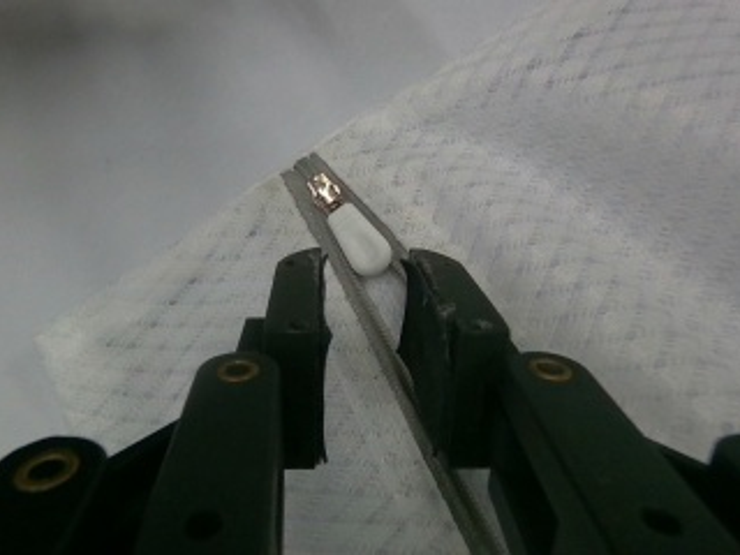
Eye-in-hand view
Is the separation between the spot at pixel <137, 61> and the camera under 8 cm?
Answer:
No.
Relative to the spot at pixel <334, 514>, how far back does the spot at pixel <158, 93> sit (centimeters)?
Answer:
About 5.9 cm.
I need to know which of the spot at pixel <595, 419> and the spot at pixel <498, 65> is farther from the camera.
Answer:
The spot at pixel <498, 65>.
